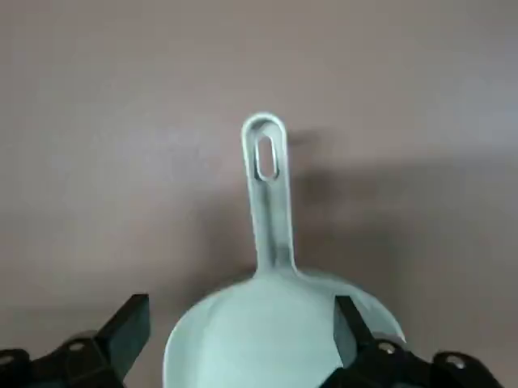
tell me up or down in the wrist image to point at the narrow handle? Up.
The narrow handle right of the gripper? Yes.
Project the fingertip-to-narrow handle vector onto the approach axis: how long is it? 15.2 cm.
